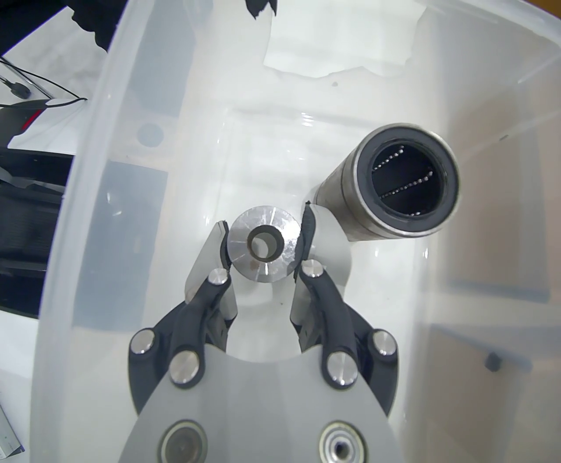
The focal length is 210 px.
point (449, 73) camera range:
17.4 cm
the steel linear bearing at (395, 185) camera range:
11.6 cm
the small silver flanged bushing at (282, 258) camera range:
10.3 cm
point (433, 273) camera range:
14.5 cm
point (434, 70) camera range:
17.4 cm
